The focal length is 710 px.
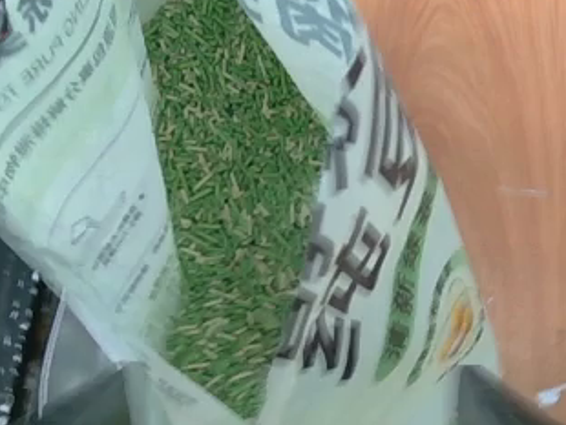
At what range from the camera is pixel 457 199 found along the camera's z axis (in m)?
0.331

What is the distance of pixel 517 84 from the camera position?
345mm

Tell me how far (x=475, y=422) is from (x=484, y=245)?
21.1 centimetres

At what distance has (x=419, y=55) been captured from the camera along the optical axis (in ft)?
1.211

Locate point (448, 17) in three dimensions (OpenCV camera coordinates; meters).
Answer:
(0.086, -0.100, 0.373)

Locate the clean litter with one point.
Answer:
(225, 203)

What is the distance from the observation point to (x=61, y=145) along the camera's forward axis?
0.484 feet

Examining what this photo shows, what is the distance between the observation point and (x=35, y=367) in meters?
0.379

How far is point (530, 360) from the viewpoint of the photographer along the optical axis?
291 mm

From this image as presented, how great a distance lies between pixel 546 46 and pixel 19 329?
12.04 inches

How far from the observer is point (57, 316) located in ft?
1.119

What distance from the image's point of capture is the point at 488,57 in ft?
1.169

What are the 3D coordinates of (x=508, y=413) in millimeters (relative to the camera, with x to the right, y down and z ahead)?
(36, 32, 108)
